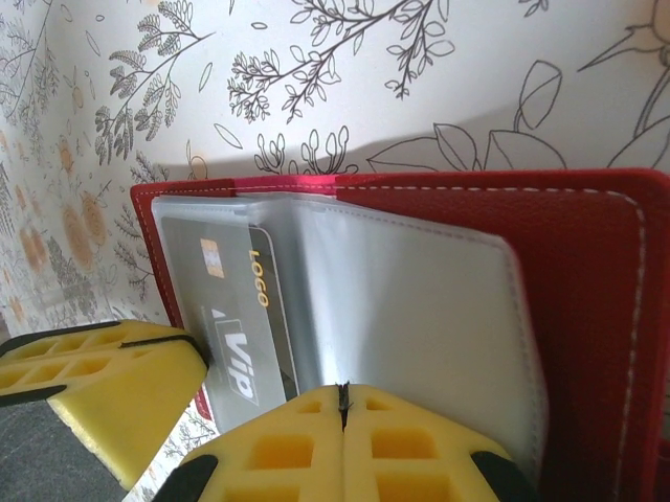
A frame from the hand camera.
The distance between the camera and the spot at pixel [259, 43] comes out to 0.102 m.
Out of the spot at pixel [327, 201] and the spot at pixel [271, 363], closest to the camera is the spot at pixel [327, 201].
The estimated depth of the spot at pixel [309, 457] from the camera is 0.071 m.
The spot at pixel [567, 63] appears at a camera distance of 0.061 m.
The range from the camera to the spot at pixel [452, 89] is 0.074 m.
